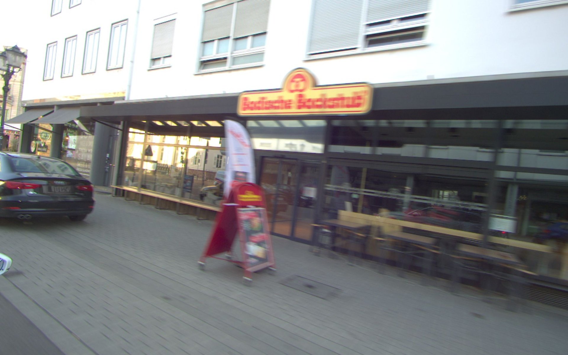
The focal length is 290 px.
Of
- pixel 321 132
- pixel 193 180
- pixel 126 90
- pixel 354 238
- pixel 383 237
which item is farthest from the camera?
pixel 193 180

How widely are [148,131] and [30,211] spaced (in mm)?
6203

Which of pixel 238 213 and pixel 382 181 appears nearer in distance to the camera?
pixel 238 213

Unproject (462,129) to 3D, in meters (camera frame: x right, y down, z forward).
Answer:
(4.15, -1.26, 6.82)

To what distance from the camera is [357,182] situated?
9.22m

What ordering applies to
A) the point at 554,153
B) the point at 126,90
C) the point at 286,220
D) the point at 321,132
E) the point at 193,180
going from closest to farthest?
the point at 321,132, the point at 554,153, the point at 286,220, the point at 126,90, the point at 193,180

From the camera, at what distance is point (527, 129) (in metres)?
6.12

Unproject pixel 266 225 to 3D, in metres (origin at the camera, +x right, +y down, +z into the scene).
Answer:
(-0.32, 0.63, 4.78)

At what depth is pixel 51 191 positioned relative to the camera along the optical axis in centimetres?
571

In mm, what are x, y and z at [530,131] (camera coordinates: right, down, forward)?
(5259, -1108, 6260)

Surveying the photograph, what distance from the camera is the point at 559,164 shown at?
58.4ft

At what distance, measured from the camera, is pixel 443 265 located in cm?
645

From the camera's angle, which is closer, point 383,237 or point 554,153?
point 383,237

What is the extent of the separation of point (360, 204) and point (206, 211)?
5.09 meters

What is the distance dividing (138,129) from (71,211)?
7046 millimetres

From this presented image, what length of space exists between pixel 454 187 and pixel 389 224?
9.68 metres

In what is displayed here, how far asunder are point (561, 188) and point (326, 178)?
9.43m

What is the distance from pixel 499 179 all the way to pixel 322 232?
345 centimetres

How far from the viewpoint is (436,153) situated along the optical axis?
10.6 m

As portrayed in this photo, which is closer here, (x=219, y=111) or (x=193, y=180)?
(x=219, y=111)

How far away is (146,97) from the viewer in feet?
36.9

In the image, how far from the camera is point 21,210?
17.4 ft

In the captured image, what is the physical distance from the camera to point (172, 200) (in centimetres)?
977
